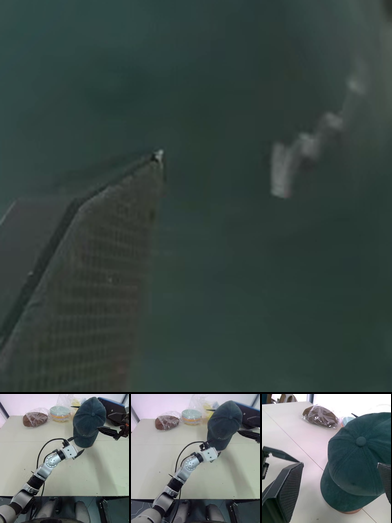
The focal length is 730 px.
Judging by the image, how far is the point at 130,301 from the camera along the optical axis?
9.3 centimetres

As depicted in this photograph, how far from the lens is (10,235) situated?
0.251 feet

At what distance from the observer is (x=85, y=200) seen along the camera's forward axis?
0.081 m

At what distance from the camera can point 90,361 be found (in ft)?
0.265

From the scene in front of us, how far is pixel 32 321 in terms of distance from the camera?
0.226ft
